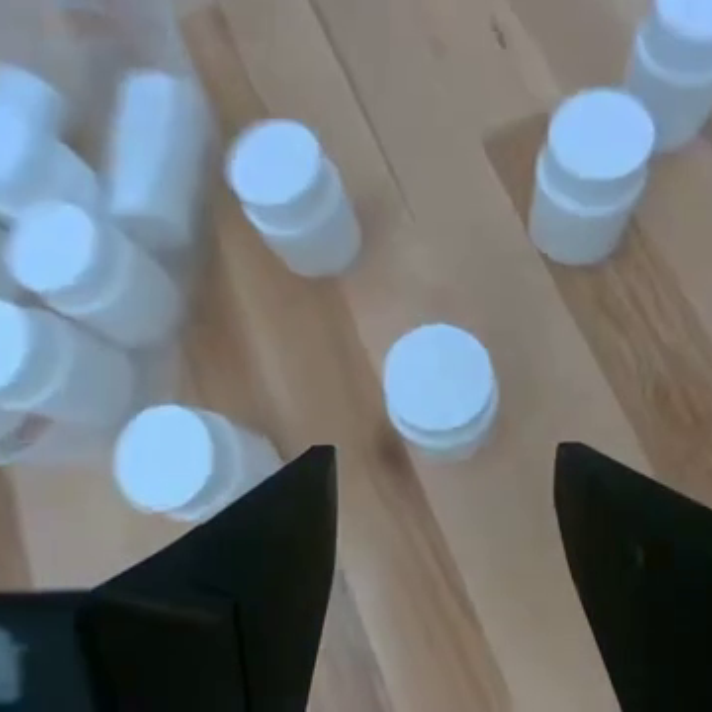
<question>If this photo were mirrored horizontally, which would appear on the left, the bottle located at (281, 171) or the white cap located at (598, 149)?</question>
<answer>the white cap</answer>
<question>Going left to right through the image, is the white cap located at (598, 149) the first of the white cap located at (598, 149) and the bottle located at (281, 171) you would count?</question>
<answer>no</answer>
